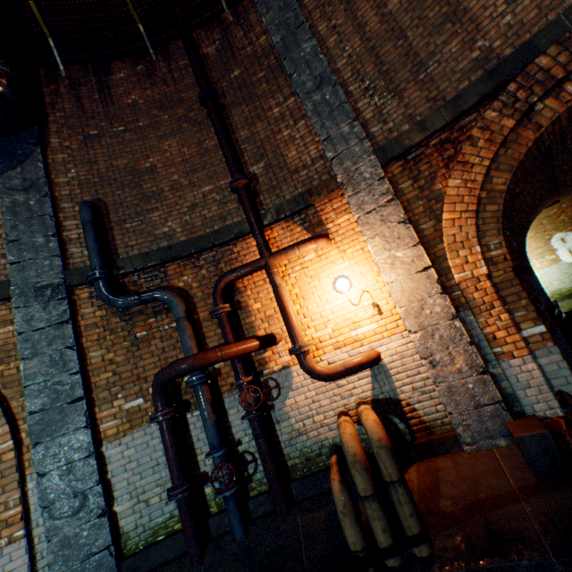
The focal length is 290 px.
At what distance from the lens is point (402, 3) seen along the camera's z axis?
4516mm

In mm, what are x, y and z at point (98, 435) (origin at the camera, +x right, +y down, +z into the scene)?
(-2736, 2188, 4180)

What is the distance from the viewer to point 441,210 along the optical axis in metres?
4.20

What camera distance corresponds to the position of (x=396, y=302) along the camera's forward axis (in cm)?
421

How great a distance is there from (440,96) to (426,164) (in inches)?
38.8

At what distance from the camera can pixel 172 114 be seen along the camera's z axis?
5941 millimetres

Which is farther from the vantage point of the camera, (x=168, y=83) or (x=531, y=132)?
(x=168, y=83)

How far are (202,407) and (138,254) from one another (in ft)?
9.27

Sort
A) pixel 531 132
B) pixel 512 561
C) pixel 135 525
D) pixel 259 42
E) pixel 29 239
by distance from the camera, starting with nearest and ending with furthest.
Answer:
pixel 512 561 → pixel 531 132 → pixel 135 525 → pixel 29 239 → pixel 259 42

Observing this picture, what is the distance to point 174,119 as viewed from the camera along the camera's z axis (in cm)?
591

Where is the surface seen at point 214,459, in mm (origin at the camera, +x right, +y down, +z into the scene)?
(-1002, 2453, 4035)

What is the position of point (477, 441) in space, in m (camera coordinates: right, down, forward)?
(2.47, 2.01, 3.68)

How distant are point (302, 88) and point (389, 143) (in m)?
1.96

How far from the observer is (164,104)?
19.7 ft

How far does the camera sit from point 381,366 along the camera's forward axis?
435 centimetres

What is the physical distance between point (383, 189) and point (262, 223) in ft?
6.82

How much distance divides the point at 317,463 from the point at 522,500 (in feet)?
7.96

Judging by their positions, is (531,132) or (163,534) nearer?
(531,132)

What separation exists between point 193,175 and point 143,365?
11.8ft

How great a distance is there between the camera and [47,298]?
4.41 m

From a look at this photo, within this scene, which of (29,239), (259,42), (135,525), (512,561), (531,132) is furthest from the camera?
(259,42)

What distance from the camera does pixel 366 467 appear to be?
10.2 ft

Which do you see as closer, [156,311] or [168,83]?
[156,311]
